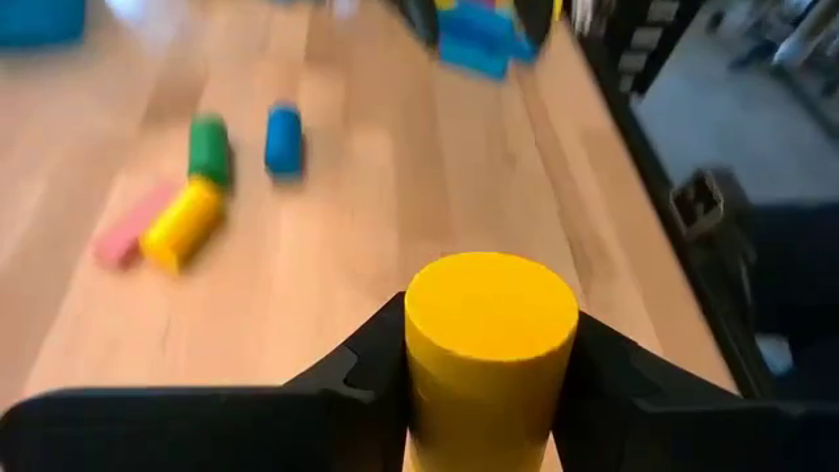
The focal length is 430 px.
Q: With a barrier placed midway between the pink block at pixel (118,241) and the yellow cylinder at pixel (490,306), which side of it in the image, left or right, would the arm reach to grab the yellow cylinder at pixel (490,306)?
A: right
Q: If the photo is rotated 180 degrees, on which side of the green cylinder at pixel (207,130) does the yellow cylinder at pixel (490,306) appear, right or left?
A: left
Q: Suppose the pink block at pixel (118,241) stays put and the blue cylinder at pixel (283,139) gets nudged toward it. Seen from the camera, does the blue cylinder at pixel (283,139) slide right or left?
A: left
Q: If someone blew on the green cylinder at pixel (207,130) from the side facing the middle of the photo, which way would it drift in the image, left or right?
A: left
Q: If the gripper is at the image centre, which way, right or left, must it move in the image to reach the blue cylinder at pixel (283,139)?
A: left
Q: If the green cylinder at pixel (207,130) and the yellow cylinder at pixel (490,306) were lined up directly in front of the lens without changing how far each is from it, which would be at least partly hidden, the yellow cylinder at pixel (490,306) or the green cylinder at pixel (207,130)?
A: the green cylinder
